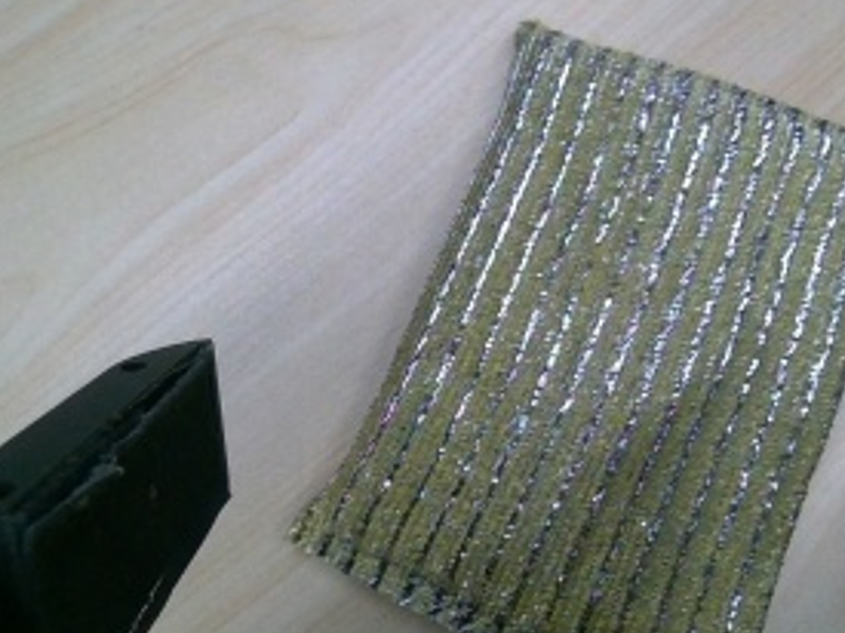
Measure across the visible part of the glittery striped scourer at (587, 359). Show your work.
Actual span ~ 9.2 cm
Endpoints: (425, 296), (820, 451)
Span in the image = sqrt((820 - 425)**2 + (451 - 296)**2) = 424 px
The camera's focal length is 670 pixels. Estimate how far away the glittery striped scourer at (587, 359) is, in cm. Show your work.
Distance = focal length * actual span / span in the image = 670 * 9.2 / 424 = 14.5 cm
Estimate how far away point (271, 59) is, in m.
0.16
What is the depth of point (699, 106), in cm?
15.6
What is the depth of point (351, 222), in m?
0.15
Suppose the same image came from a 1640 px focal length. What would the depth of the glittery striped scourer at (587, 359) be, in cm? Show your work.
Distance = focal length * actual span / span in the image = 1640 * 9.2 / 424 = 35.6 cm
